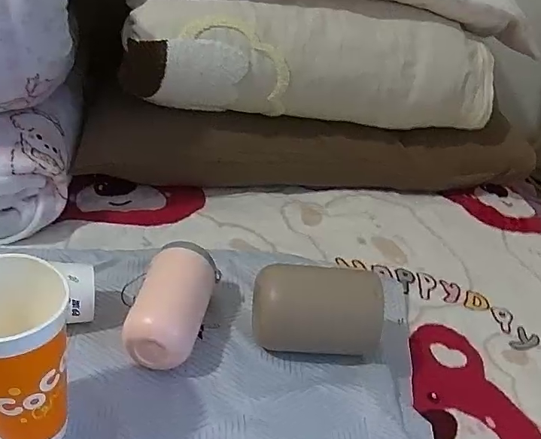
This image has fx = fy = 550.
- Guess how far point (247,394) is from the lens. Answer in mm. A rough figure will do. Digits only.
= 435
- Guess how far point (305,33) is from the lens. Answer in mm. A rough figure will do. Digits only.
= 624
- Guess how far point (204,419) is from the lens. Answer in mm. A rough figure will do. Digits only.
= 411
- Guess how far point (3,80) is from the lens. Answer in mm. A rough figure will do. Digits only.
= 490
